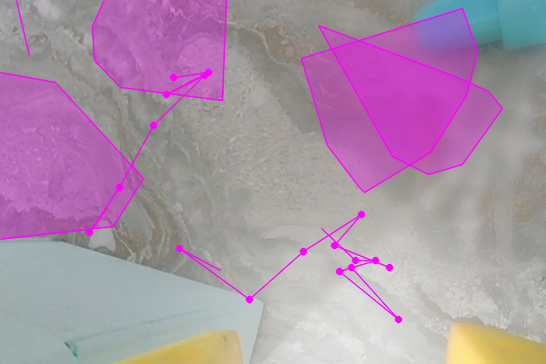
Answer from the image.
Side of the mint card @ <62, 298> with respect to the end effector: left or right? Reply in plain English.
Looks like left.
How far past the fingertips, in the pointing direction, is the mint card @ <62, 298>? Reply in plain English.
About 0.072 meters along the axis.
